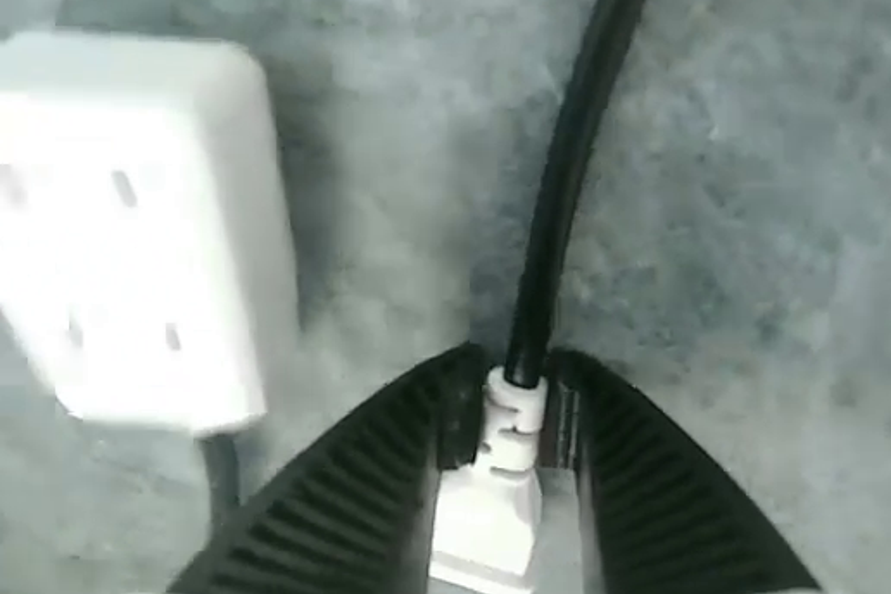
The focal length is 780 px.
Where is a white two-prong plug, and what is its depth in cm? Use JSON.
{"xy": [489, 501], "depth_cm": 12.7}
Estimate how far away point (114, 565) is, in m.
0.160
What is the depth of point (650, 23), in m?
0.102
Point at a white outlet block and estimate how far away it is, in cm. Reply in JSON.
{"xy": [147, 265], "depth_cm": 9.6}
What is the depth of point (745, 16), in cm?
10.1
